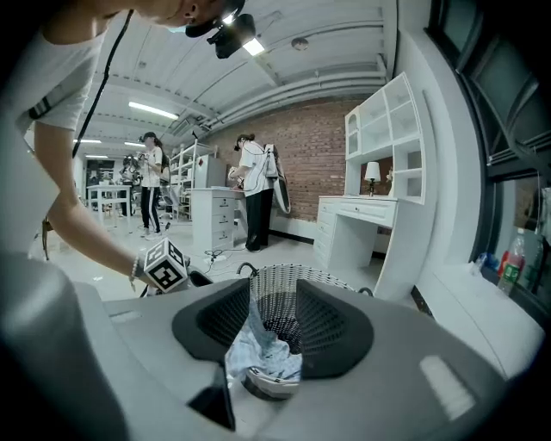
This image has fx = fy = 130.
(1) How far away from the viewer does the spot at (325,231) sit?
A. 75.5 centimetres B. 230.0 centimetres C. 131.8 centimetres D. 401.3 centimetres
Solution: C
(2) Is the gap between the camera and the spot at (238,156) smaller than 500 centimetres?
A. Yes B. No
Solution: A
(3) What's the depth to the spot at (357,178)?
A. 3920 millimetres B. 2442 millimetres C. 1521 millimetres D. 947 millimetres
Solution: C
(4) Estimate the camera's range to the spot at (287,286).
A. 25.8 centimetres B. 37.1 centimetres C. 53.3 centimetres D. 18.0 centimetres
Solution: C
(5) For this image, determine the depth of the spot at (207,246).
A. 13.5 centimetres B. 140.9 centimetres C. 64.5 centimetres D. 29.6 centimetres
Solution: B
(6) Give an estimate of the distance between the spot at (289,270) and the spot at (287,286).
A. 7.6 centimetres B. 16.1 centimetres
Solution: A
